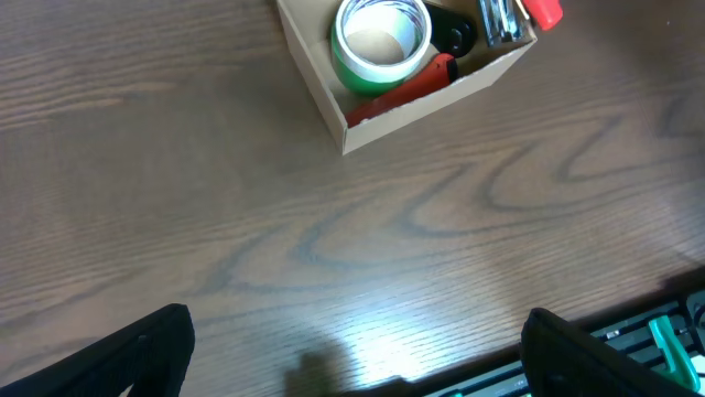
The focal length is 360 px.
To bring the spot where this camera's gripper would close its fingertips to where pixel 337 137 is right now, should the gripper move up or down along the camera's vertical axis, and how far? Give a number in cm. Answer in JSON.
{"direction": "up", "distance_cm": 9.7}

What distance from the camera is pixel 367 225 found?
1.264 ft

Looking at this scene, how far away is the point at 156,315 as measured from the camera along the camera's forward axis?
0.083m

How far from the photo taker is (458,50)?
38.3 cm

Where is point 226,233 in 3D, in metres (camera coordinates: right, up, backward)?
(-0.136, -0.035, -0.377)

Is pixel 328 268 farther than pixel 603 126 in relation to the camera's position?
No

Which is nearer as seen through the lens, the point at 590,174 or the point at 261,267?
the point at 261,267

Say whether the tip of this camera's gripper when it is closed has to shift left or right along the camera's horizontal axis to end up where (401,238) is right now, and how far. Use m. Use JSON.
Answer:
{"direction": "right", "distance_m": 0.051}

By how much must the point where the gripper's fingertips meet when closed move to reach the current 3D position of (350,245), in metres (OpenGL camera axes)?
(-0.004, -0.015, -0.287)

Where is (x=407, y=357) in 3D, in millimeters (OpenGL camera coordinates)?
(54, -165, -372)

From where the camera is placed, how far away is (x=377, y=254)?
382 mm

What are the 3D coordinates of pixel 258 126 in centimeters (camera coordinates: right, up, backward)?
(-10.6, 8.0, -39.1)

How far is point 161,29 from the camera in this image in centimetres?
39.8

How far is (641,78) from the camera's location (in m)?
0.422

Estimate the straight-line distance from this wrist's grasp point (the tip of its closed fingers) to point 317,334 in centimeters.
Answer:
29.7

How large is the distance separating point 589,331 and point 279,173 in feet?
1.240

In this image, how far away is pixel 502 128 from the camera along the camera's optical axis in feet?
1.332

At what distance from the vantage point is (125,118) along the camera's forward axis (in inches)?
15.15

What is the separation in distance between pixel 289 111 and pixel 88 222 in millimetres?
240

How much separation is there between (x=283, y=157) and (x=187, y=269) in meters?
0.154

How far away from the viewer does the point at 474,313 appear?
1.249 ft

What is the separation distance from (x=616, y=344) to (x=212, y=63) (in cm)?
52.9

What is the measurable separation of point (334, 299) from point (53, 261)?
0.957ft

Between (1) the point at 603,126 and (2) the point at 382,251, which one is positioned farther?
(1) the point at 603,126

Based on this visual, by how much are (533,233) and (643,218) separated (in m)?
0.132
